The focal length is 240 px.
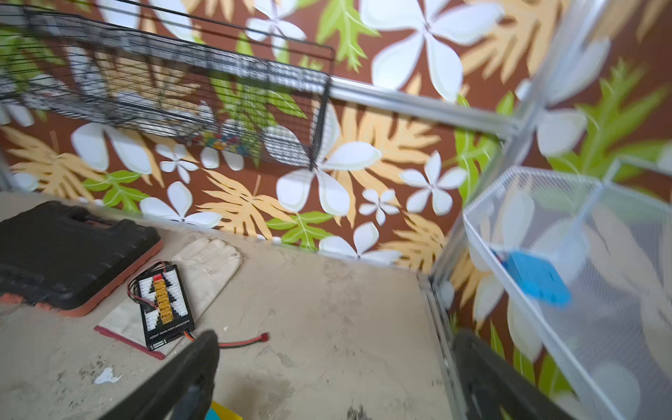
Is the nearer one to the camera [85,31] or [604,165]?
[604,165]

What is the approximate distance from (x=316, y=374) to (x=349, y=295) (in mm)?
173

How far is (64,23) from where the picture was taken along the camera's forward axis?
425mm

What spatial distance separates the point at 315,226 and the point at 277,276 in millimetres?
156

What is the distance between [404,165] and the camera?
529 mm

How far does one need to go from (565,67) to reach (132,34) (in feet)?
2.44

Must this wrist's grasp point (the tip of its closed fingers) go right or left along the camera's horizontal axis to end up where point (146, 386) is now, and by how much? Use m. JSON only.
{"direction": "left", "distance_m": 0.051}

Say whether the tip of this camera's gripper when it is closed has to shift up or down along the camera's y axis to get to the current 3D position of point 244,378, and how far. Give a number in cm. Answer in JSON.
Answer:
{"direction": "down", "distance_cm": 20.5}

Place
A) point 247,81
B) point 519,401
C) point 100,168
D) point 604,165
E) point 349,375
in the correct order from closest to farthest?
1. point 519,401
2. point 604,165
3. point 349,375
4. point 247,81
5. point 100,168

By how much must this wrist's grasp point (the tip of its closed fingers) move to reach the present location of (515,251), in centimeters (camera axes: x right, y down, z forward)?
(23.6, 0.2, 21.4)

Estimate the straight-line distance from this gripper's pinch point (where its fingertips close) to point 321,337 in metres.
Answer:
0.40

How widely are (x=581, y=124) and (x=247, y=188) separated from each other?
0.64m

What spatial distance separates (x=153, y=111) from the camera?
0.44 meters

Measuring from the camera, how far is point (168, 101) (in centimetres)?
50.1

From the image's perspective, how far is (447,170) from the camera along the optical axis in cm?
52.6

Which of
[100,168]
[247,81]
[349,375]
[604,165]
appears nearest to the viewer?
[604,165]

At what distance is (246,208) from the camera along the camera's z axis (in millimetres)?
628

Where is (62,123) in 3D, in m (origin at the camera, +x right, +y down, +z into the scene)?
(-0.637, -0.187, 0.553)

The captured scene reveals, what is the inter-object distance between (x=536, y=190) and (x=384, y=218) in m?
0.33

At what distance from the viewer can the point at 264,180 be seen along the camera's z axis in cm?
58.3

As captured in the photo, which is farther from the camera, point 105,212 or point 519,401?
point 105,212

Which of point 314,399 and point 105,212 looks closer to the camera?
point 314,399

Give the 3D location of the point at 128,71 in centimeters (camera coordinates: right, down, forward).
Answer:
(-42.0, -26.0, 47.9)

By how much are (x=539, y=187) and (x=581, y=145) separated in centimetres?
11.8

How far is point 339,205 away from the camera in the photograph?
59.8 cm

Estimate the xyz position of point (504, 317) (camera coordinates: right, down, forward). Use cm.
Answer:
(30.1, 18.1, 41.9)

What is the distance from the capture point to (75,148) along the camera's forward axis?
0.58m
